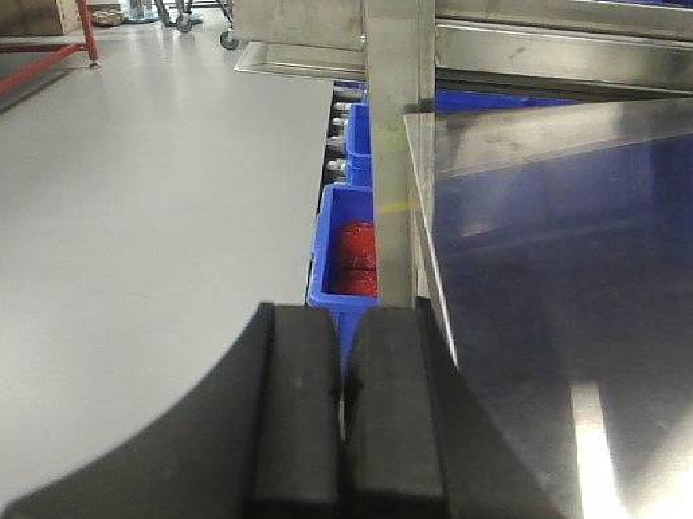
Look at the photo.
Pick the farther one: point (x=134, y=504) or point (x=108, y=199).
point (x=108, y=199)
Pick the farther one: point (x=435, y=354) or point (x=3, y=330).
point (x=3, y=330)
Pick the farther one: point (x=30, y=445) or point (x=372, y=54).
point (x=30, y=445)
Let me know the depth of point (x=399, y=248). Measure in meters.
0.701 m
